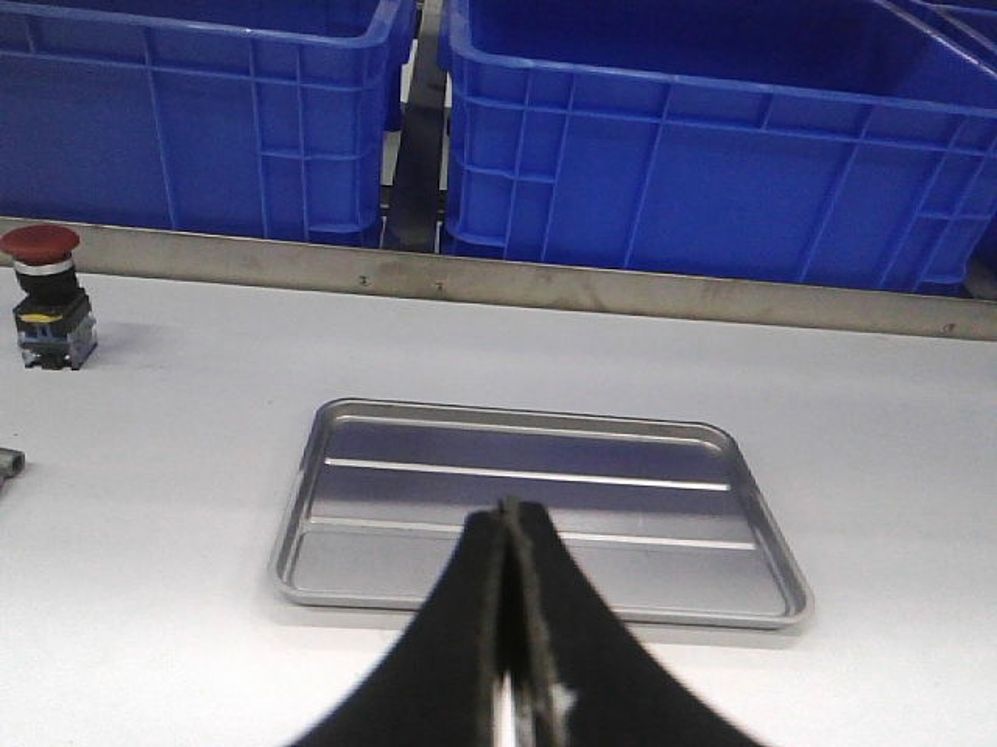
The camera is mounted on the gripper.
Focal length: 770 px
the shallow grey metal tray at 656,505 approach depth from fingertips	0.248 m
left/right shift for the shallow grey metal tray at 656,505	right: 0.079 m
